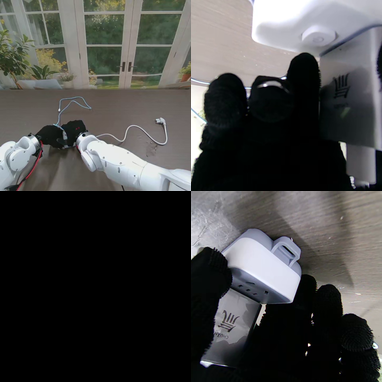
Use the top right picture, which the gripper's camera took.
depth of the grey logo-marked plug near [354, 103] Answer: Somewhere near 8.0 cm.
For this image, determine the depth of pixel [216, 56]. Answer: About 18.9 cm.
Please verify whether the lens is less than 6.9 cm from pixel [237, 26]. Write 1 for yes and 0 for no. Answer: 0
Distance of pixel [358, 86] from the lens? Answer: 7.9 cm, roughly.
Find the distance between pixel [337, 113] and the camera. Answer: Estimated at 8.9 cm.
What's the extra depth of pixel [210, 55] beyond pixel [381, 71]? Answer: Something like 11.4 cm.
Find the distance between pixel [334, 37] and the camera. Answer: It's roughly 8.2 cm from the lens.
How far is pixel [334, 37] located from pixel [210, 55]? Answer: roughly 15.5 cm
